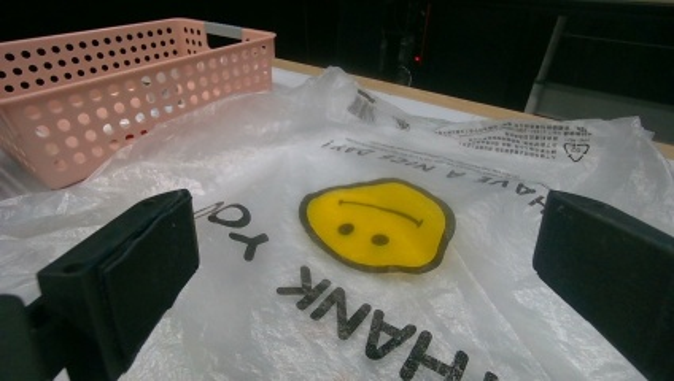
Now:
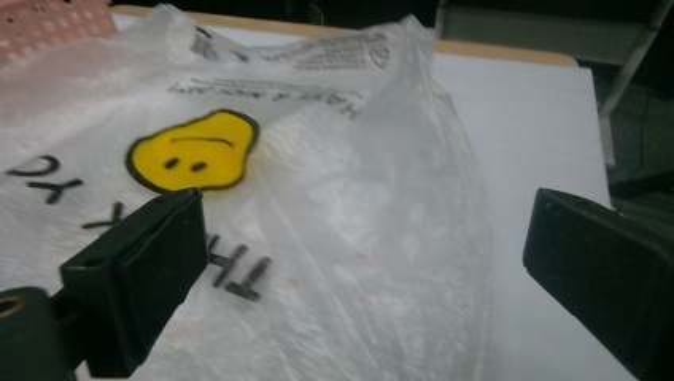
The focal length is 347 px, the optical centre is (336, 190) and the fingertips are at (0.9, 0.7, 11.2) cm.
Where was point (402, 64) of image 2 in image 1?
[604, 162]
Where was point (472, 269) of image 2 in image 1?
out of view
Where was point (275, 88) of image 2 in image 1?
[445, 163]
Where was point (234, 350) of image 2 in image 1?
out of view
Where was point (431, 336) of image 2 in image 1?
out of view
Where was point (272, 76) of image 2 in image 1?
[436, 149]
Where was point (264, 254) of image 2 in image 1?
[487, 368]
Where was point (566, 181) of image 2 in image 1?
out of view
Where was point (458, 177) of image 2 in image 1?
out of view
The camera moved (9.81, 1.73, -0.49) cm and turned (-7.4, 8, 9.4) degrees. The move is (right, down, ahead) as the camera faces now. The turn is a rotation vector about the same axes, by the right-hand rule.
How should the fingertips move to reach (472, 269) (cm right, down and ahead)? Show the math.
Match in image 1: out of view, so can't triangulate
Estimated depth ≈ 17.7 cm
Right of the camera = (x - centre x) · depth / focal length = (472 - 336) · 17.7 / 347 = 6.9 cm
Down from the camera = (y - centre y) · depth / focal length = (269 - 190) · 17.7 / 347 = 4.0 cm
Offset = (right, down, depth) - fingertips = (6.9, 4.0, 17.7) - (0.9, 0.7, 11.2) = (6.0, 3.3, 6.5) cm
Is that point where the fingertips would close? no
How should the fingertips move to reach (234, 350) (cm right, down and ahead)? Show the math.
Match in image 1: out of view, so can't triangulate
Estimated depth ≈ 15.3 cm
Right of the camera = (x - centre x) · depth / focal length = (234 - 336) · 15.3 / 347 = -4.5 cm
Down from the camera = (y - centre y) · depth / focal length = (350 - 190) · 15.3 / 347 = 7.1 cm
Offset = (right, down, depth) - fingertips = (-4.5, 7.1, 15.3) - (0.9, 0.7, 11.2) = (-5.4, 6.4, 4.1) cm
Is that point where the fingertips would close? no
